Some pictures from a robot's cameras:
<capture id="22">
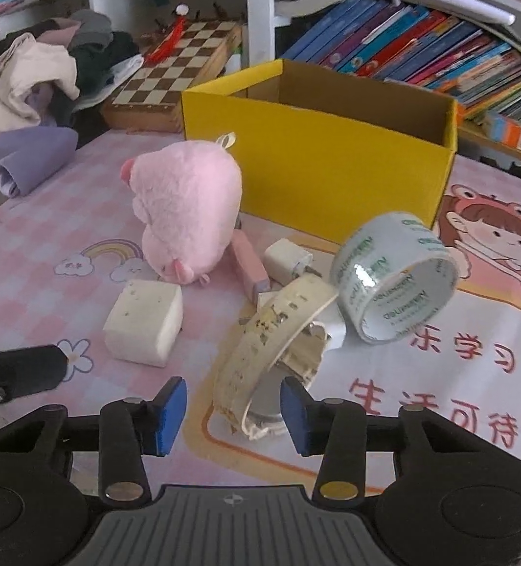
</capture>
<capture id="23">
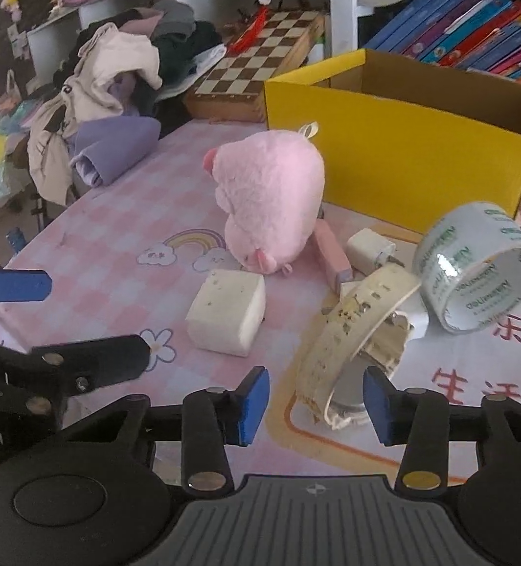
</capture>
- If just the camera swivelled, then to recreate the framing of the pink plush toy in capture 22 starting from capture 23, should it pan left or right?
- right
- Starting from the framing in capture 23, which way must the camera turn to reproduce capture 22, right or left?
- right
